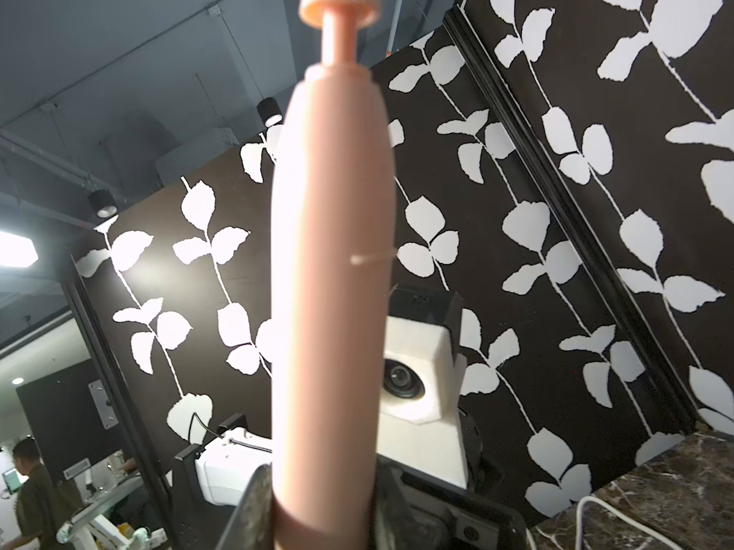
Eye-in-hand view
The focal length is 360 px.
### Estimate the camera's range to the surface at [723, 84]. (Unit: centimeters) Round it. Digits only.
49

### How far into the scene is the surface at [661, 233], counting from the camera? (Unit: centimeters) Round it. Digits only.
66

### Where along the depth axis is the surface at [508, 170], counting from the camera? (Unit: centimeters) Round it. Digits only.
81

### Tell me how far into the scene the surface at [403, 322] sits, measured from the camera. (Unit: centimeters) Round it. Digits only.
14

